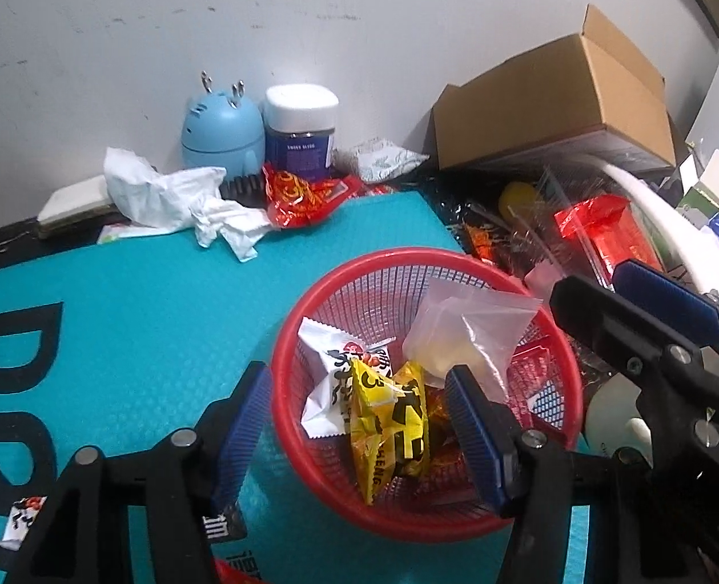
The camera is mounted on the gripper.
How far off is the surface at (331, 505) from whoever took this picture? Tell me briefly.
=> The depth of the surface at (331, 505) is 5.2 inches.
Estimate how far from the lens the surface at (615, 275) is. Use a full sentence.
=> The distance from the camera to the surface at (615, 275) is 4.8 inches.
Could you estimate how far the surface at (515, 78) is from the camera? Use a full sentence.
=> Relative to the camera, the surface at (515, 78) sits at a depth of 10.3 inches.
For this image, is the camera closer to the surface at (452, 294) or not, when compared with the surface at (145, 101)?
=> yep
If I'm looking through this camera, how far away is the surface at (360, 530)? Use a full sentence.
=> Along the camera's viewing axis, the surface at (360, 530) is 6.7 inches out.
Say how far the surface at (452, 294) is from the surface at (615, 275). Use a full sentence.
=> The estimated distance from the surface at (615, 275) to the surface at (452, 294) is 3.8 inches.
Camera-to-surface at (602, 311) range? Tell me briefly.
=> The depth of the surface at (602, 311) is 3.4 inches.
